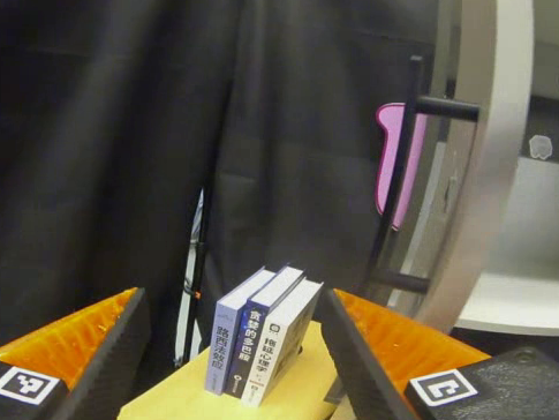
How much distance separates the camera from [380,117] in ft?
2.066

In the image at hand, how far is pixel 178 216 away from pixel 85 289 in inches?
8.90

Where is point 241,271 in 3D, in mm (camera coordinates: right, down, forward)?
(-81, 158, 809)

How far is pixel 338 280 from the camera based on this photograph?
76.4cm

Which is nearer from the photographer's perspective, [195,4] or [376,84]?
[195,4]

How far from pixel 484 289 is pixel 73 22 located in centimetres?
68.5

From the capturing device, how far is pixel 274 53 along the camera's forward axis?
2.183 ft

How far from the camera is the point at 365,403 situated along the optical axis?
90 mm

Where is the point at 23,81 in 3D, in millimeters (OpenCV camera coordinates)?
(-314, -164, 345)

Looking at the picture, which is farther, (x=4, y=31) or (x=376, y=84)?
(x=376, y=84)

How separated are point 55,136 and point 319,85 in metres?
0.487

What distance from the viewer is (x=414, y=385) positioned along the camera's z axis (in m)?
0.079

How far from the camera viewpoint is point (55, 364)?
0.284ft

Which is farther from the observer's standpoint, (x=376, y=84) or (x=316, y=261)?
(x=316, y=261)

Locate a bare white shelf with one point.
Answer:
(529,298)

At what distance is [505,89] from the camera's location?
0.097 m

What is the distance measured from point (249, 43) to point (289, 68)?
99 millimetres

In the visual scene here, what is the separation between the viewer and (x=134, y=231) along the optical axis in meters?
0.576
